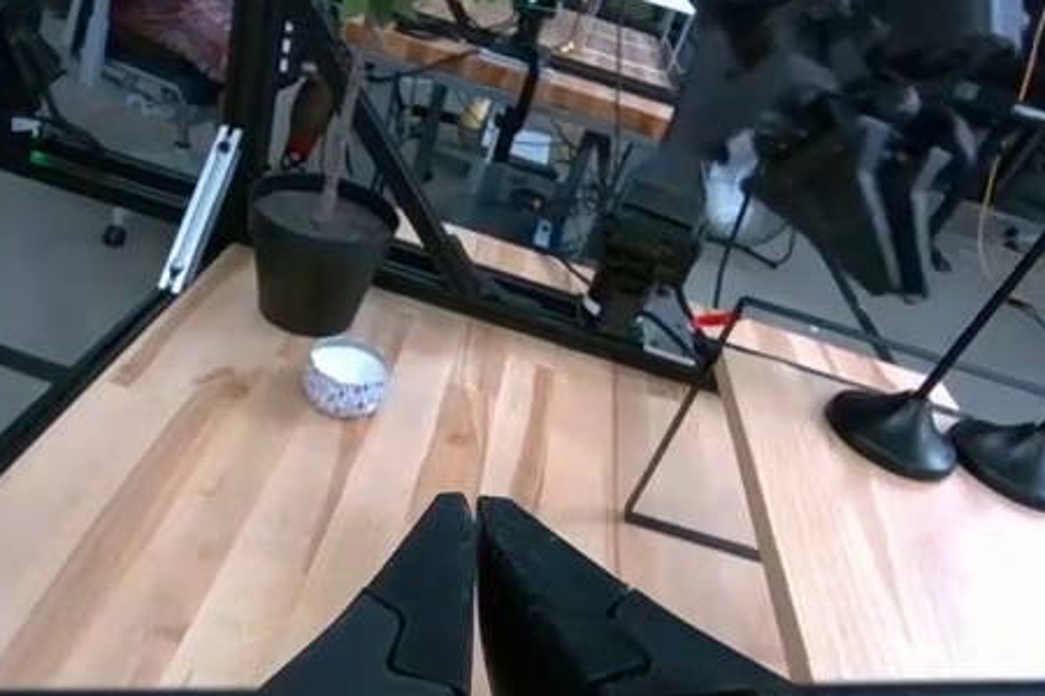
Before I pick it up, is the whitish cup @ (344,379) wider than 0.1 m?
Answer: nope
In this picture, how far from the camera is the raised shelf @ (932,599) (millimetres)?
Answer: Maybe 317 mm.
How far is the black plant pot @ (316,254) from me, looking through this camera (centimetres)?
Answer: Roughly 56.0 cm from the viewpoint.
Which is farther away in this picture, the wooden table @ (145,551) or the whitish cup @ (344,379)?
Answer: The whitish cup.
